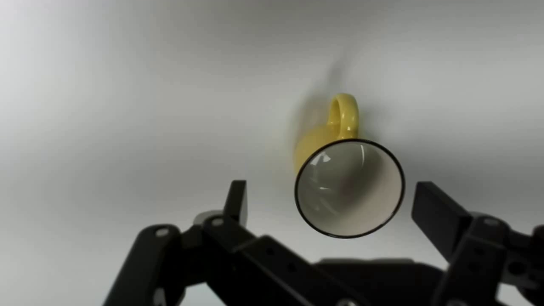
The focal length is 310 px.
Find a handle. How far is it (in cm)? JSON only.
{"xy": [342, 113], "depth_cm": 26.5}
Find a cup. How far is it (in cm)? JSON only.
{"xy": [350, 183], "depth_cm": 34.8}
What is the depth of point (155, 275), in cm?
8.8
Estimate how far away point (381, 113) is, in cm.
33.1
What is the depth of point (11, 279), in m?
0.416
